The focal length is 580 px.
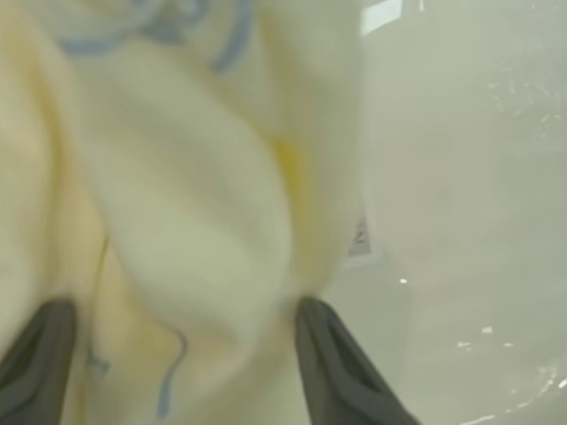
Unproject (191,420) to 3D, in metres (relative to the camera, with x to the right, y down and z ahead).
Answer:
(-0.017, 0.040, 0.108)

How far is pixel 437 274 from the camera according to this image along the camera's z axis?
6.42 inches

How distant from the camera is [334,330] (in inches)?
3.89

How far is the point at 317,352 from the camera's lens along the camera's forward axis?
0.094 meters

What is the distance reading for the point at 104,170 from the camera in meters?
0.099

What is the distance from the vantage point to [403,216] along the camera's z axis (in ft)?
0.518

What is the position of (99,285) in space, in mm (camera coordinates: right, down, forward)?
(-34, 14, 103)

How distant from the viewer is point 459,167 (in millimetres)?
156

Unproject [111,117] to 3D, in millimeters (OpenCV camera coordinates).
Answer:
(-30, -17, 99)

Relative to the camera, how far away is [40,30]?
0.318ft

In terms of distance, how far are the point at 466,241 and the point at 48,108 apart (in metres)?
0.112

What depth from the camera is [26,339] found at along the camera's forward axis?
3.51 inches

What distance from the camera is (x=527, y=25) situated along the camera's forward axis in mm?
149
